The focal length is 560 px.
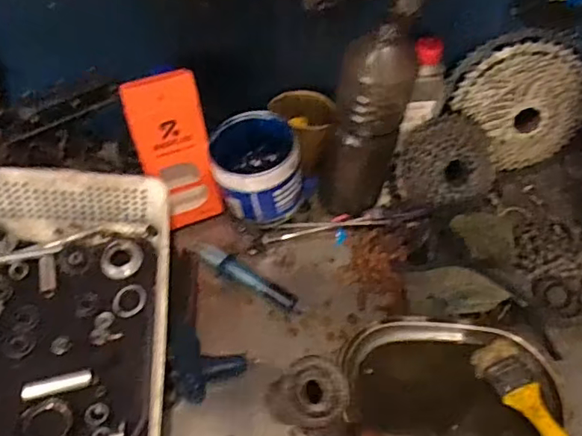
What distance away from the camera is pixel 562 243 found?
677 mm

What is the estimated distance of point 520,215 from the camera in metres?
0.706

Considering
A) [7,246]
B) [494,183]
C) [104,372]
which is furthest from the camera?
[494,183]

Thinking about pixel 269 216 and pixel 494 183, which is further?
pixel 494 183

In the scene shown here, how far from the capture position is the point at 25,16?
0.577 metres

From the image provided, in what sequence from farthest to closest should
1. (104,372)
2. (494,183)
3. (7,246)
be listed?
(494,183), (7,246), (104,372)

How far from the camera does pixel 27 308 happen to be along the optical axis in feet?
1.882

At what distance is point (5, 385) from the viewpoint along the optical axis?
0.517 m

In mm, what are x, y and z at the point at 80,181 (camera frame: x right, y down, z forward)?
(-235, -40, 615)

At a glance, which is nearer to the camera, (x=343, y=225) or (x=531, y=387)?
(x=531, y=387)

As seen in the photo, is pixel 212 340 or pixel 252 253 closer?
pixel 212 340

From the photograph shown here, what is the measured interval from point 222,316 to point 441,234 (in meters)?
0.261

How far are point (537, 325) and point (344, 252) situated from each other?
223 millimetres

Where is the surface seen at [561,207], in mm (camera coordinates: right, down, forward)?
(338, -13, 711)

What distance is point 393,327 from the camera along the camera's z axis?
0.589 m

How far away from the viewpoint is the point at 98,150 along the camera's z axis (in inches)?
29.11

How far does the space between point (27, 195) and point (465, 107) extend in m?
0.518

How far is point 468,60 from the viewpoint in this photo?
651 mm

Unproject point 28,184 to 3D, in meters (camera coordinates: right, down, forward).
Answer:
(-0.289, -0.037, 0.605)

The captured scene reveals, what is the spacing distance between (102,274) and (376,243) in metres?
0.316

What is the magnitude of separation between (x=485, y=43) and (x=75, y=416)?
58.1 cm

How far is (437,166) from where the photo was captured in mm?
660

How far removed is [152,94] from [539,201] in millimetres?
494
